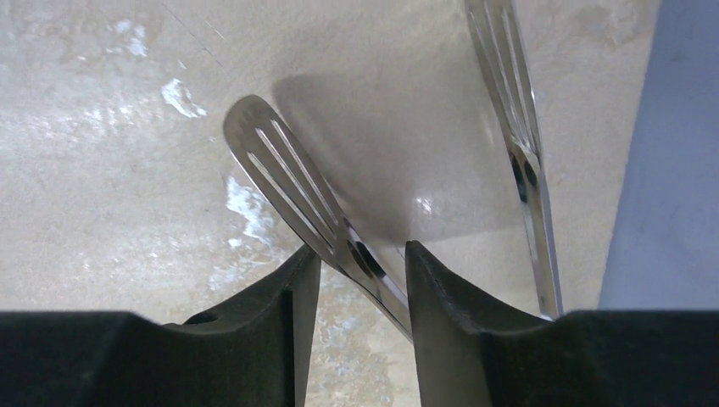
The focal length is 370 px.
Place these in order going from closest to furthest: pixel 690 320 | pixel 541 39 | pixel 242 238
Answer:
pixel 690 320 → pixel 541 39 → pixel 242 238

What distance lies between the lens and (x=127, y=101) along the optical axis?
123mm

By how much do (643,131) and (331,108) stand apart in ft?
0.404

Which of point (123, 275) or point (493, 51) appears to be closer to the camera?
point (493, 51)

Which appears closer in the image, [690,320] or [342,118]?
[690,320]

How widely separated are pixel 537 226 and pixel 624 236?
0.044 metres

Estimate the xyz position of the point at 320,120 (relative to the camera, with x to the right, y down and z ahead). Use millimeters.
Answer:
(-16, -32, 131)

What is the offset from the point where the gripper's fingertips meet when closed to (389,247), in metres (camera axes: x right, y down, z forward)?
(0.011, 0.001, 0.007)

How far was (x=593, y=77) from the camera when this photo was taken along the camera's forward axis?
0.133m

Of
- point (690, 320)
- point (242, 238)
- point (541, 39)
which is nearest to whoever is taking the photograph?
point (690, 320)

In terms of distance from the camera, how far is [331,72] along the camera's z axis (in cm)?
12.5

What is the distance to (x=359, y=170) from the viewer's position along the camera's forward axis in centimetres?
14.1

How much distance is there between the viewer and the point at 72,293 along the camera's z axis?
0.154 metres

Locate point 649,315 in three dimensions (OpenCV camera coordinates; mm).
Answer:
(27, 10, 35)

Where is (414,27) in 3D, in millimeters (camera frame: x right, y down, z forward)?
(16, -60, 121)

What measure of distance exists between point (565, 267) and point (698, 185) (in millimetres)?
62

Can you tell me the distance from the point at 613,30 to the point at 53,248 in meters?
0.224

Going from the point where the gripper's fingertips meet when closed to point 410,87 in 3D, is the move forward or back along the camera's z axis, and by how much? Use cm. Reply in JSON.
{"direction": "back", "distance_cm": 2.1}

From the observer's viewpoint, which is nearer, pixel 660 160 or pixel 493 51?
pixel 493 51

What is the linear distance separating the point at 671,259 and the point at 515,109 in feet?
0.337

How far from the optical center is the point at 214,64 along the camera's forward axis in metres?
0.120

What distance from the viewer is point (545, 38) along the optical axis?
12.6 cm

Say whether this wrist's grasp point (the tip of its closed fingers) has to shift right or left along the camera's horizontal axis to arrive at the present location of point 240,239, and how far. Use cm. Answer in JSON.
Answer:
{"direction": "left", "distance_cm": 4.9}

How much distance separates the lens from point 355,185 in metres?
0.143

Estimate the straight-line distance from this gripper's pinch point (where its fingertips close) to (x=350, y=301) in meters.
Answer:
0.032

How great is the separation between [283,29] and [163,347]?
107 mm

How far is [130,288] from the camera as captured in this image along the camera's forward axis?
15.5cm
